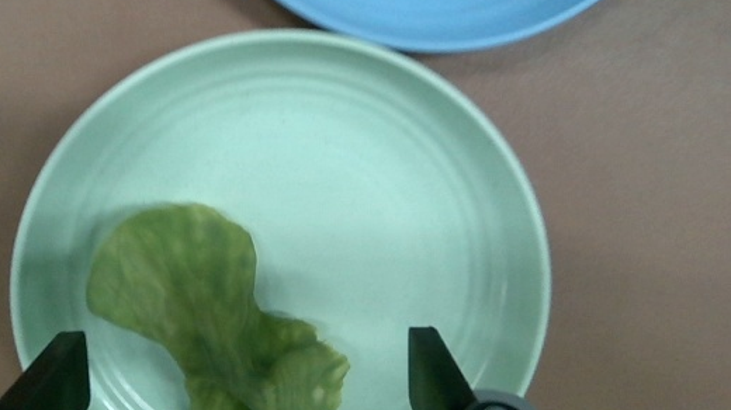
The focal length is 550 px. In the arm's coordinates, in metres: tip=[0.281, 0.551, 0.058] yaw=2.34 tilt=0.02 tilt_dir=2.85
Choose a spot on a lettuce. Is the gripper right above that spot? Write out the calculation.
Lettuce: pixel (211, 333)
Where the gripper would land: (255, 279)
Offset right in the image ≈ -0.015 m
Offset up in the image ≈ -0.016 m
Image right, in the arm's axes = (cos(yaw), sin(yaw)) = (cos(2.34), sin(2.34)) = (-0.696, 0.718)
Image up, in the arm's axes = (-sin(yaw), cos(yaw)) = (-0.718, -0.696)
Move = offset right × image right + offset up × image up = -0.015 × (-0.696, 0.718) + (-0.016) × (-0.718, -0.696) = (0.022, 0.000) m
Goal = tip + move = (0.281, 0.551) + (0.022, 0.000) = (0.303, 0.551) m
Distance to move = √(0.022² + 0.000²) = 0.022 m
Lined up (within 0.02 m)? 0.022 ≥ 0.02, so no
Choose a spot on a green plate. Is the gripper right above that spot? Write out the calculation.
Green plate: pixel (397, 193)
Where the gripper would land: (255, 279)
Offset right in the image ≈ 0.055 m
Offset up in the image ≈ 0.033 m
Image right, in the arm's axes = (cos(yaw), sin(yaw)) = (cos(2.34), sin(2.34)) = (-0.696, 0.718)
Image up, in the arm's axes = (-sin(yaw), cos(yaw)) = (-0.718, -0.696)
Move = offset right × image right + offset up × image up = 0.055 × (-0.696, 0.718) + 0.033 × (-0.718, -0.696) = (-0.062, 0.017) m
Goal = tip + move = (0.281, 0.551) + (-0.062, 0.017) = (0.219, 0.568) m
Distance to move = √((-0.062)² + 0.017²) = 0.064 m
Lined up (within 0.02 m)? 0.064 ≥ 0.02, so no
